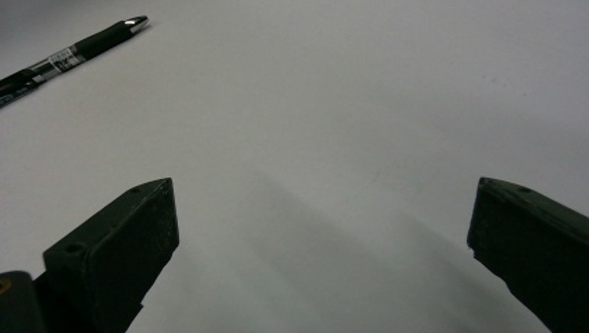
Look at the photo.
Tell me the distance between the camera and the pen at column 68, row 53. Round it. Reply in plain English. Its depth is about 21 cm.
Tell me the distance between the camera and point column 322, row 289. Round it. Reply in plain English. Its depth is about 11 cm.
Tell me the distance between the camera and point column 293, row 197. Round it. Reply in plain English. Its depth is about 14 cm.
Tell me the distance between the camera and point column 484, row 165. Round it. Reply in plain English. Its depth is about 13 cm.
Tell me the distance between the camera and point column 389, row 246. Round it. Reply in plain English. Its depth is about 12 cm.
